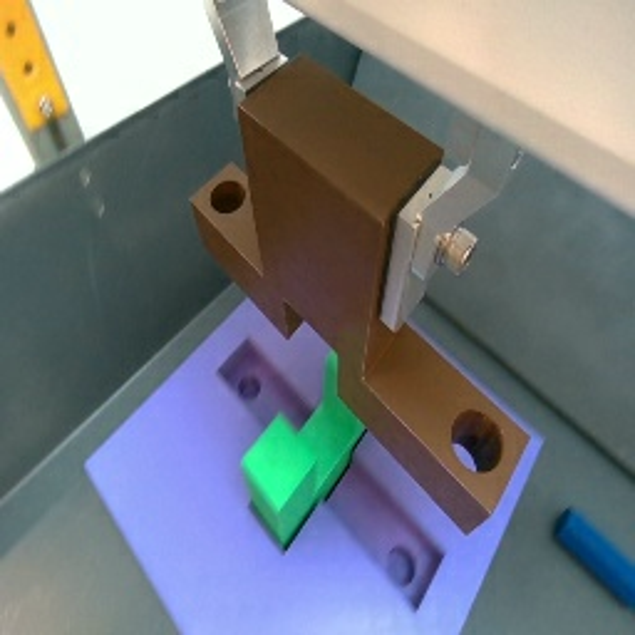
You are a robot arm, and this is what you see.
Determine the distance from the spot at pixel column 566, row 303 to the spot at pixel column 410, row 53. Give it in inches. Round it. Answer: I get 13 in.
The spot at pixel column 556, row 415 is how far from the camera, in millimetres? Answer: Depth: 347 mm.
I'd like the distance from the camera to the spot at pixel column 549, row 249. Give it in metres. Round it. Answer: Roughly 0.34 m from the viewpoint.
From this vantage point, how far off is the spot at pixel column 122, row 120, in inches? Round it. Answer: Its depth is about 11 in.
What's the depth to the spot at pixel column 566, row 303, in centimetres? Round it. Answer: The camera is 34 cm from the spot at pixel column 566, row 303.
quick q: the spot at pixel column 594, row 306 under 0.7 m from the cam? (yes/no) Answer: Yes.
